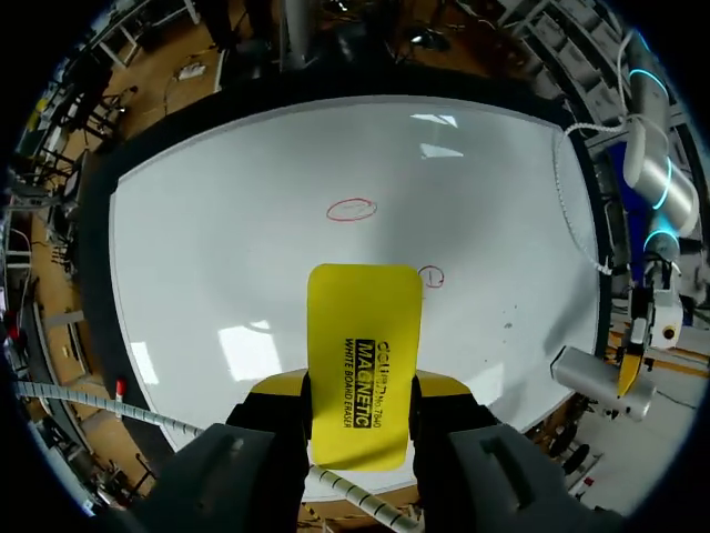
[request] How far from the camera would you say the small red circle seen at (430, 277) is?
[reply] Looks like 255 mm.
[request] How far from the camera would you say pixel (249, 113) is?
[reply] Looks like 226 mm.
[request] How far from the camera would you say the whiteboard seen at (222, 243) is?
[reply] Looks like 227 mm.
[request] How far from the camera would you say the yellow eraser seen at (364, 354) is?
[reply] Looks like 88 mm.
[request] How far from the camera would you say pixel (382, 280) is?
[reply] Looks like 92 mm.
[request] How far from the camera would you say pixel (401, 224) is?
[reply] Looks like 250 mm.
